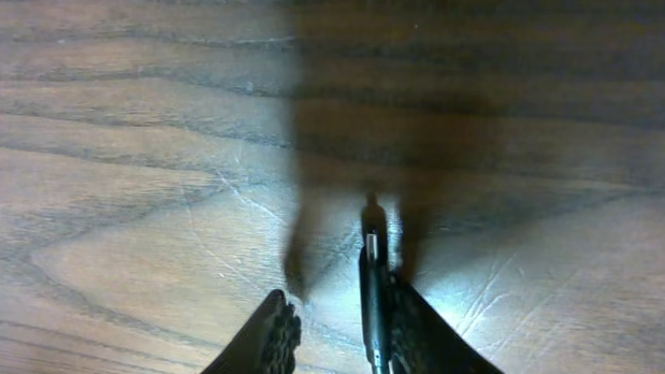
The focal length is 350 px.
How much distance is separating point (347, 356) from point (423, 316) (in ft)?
0.154

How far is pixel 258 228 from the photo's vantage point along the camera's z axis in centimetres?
8.9

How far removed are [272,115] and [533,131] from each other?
0.051m

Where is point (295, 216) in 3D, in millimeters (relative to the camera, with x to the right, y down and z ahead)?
(-9, 7, 85)

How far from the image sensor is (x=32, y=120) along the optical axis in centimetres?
8.5

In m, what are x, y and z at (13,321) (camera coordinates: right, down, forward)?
(-0.128, 0.054, 0.138)

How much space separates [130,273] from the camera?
0.356 feet

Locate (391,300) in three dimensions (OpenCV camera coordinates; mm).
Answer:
(15, 28, 87)

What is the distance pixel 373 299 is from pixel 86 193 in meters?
0.082

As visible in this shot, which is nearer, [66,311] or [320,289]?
[320,289]

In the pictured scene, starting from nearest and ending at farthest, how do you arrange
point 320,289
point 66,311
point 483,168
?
point 483,168, point 320,289, point 66,311

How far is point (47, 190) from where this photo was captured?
96 mm

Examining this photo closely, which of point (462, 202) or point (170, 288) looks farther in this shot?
point (170, 288)

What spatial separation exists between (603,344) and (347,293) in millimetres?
67

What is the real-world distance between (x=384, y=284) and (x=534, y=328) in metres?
0.042

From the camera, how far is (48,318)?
132 millimetres

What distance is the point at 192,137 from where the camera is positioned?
7.9cm

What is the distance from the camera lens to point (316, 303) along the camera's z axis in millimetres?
100

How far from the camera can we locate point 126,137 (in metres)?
0.082

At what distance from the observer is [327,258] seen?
0.090 metres

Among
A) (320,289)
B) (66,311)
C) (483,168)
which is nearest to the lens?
(483,168)

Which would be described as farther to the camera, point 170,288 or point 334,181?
point 170,288

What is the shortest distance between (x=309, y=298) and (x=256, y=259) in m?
0.019
